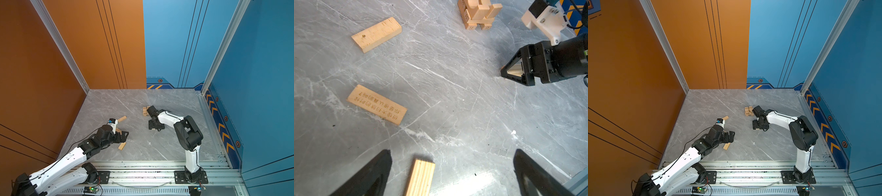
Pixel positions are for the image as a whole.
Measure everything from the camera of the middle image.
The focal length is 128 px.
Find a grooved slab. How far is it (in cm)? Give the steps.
Position in the image: (419, 179)
Opposite edges: (409, 178), (431, 183)
Size in pixels = √((431 - 409)² + (183 - 178)²) = 23 px
Physical size ≈ 3.1 cm
Depth = focal length · physical size / size in pixels = 128 · 3.1 / 23 = 17.3 cm
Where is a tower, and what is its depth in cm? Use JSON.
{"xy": [478, 8], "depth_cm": 25.5}
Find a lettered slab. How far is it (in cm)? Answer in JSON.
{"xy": [376, 105], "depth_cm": 18.0}
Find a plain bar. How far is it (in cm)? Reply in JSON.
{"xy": [376, 34], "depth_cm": 21.1}
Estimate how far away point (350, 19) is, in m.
0.22
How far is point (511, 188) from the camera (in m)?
0.23
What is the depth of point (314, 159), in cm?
15.3
